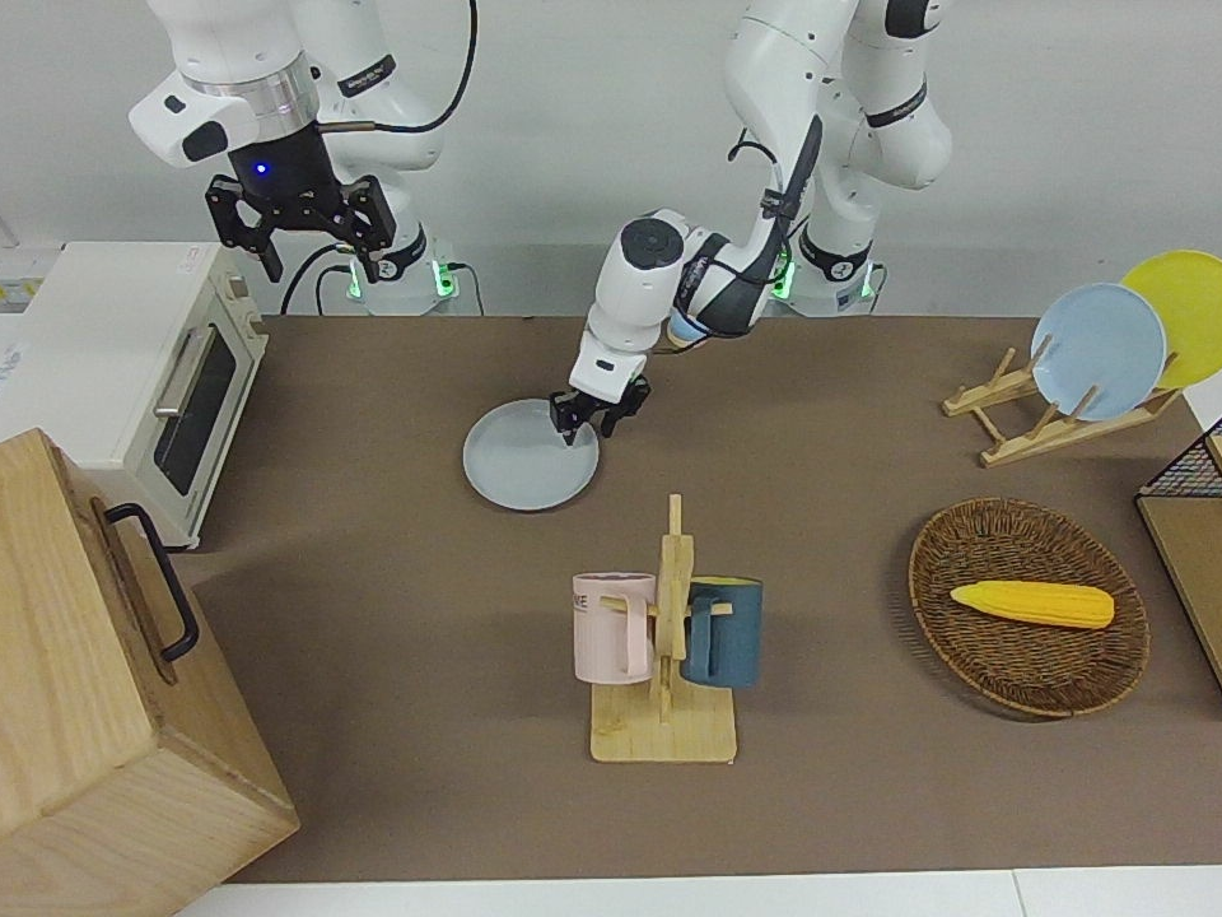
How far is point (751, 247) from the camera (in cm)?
88.6
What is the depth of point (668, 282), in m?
0.836
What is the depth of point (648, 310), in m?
0.857
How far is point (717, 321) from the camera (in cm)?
90.5
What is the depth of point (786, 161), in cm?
85.3
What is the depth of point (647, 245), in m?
0.826
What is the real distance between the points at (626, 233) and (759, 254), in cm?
15.9
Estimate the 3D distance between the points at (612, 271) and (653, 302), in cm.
5.5
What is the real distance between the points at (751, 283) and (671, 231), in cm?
11.3
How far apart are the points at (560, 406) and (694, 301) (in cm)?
22.2
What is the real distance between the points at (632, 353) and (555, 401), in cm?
14.4
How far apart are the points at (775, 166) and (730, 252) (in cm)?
10.4
